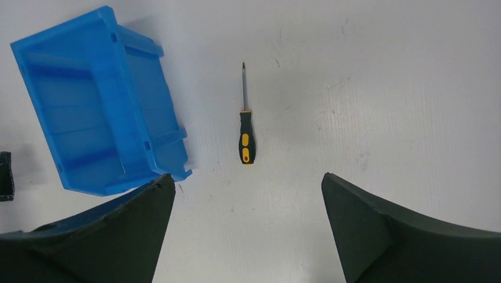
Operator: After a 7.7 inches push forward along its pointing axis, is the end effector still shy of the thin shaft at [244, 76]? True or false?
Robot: true
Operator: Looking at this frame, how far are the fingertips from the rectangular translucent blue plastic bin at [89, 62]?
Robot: approximately 16.2 inches
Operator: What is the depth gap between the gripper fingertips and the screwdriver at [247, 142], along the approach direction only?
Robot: approximately 6.6 inches
